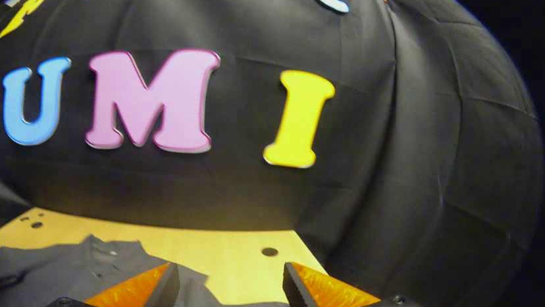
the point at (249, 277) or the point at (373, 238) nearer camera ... The point at (249, 277)
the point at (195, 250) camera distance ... 49.1 cm
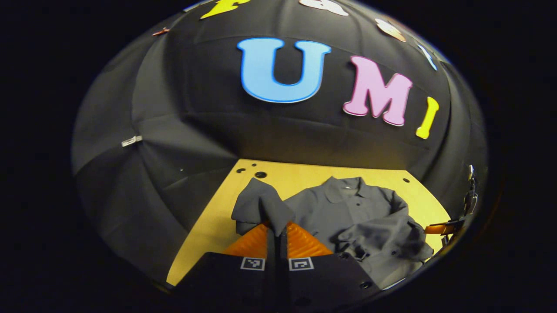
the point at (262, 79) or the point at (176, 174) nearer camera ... The point at (262, 79)
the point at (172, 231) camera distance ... 47.5 cm
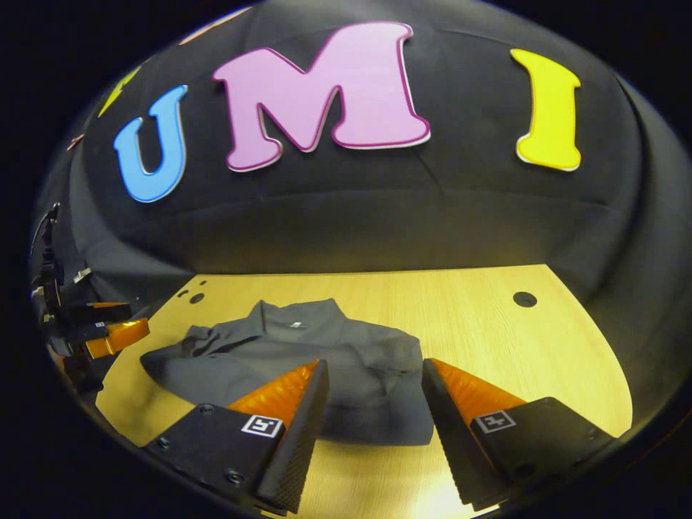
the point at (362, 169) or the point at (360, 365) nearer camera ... The point at (360, 365)
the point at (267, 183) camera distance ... 37.9 cm
